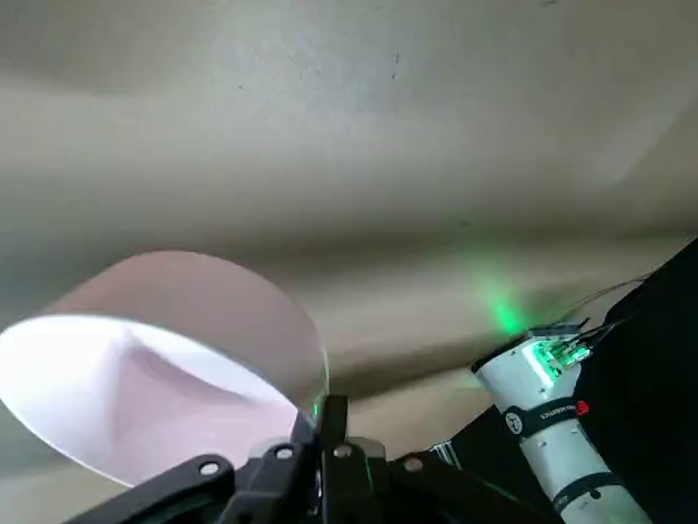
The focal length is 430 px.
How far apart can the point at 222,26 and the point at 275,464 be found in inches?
8.25

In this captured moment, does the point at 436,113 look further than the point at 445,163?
No

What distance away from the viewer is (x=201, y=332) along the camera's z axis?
0.385 feet

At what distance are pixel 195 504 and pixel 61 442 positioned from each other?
0.337 feet

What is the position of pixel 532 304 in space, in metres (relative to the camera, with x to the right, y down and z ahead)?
(0.277, 0.065, 0.645)

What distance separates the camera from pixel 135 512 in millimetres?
87

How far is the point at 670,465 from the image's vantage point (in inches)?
26.17

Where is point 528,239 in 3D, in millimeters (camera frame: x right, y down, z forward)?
(205, -26, 488)

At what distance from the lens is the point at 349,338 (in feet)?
1.739

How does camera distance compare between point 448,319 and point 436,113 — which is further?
point 448,319

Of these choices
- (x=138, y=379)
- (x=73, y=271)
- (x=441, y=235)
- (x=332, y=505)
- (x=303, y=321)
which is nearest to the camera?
(x=332, y=505)

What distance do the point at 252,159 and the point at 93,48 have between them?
10.5 cm

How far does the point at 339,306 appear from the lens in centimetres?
46.6

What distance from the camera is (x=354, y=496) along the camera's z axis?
85mm

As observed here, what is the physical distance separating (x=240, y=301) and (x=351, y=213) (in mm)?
233

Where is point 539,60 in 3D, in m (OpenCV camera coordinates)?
(0.134, -0.141, 0.299)

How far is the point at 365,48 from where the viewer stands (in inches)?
9.90

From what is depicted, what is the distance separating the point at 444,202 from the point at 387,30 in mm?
173

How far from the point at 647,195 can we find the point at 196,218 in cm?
50.3

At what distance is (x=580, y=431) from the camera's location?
708 mm

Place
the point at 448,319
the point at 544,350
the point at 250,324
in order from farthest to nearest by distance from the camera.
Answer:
1. the point at 544,350
2. the point at 448,319
3. the point at 250,324

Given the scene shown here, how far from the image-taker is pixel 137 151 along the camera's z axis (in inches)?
10.02

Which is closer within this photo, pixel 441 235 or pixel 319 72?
pixel 319 72
